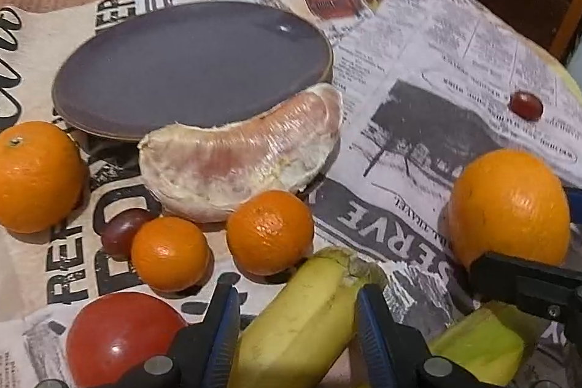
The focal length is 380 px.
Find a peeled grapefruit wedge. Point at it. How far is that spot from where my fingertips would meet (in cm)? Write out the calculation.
Where the fingertips would meet: at (298, 297), depth ≈ 13.1 cm
Peeled grapefruit wedge: at (201, 172), depth ≈ 16.6 cm
Forward = object depth - fingertip depth = 16.6 - 13.1 = 3.5 cm
Right of the fingertips ≈ -4.4 cm
Down from the fingertips ≈ -4.7 cm
Straight-line distance = sqrt(forward^2 + right^2 + down^2) = sqrt(3.5^2 + (-4.4)^2 + (-4.7)^2) = 7.3 cm
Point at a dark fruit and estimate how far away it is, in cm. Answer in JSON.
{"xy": [119, 233], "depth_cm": 15.7}
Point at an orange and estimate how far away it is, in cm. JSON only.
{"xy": [30, 172], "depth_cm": 14.9}
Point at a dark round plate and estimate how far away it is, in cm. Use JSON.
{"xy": [204, 64], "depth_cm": 25.2}
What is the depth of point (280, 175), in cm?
17.5
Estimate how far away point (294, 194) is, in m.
0.180
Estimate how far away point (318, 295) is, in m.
0.128
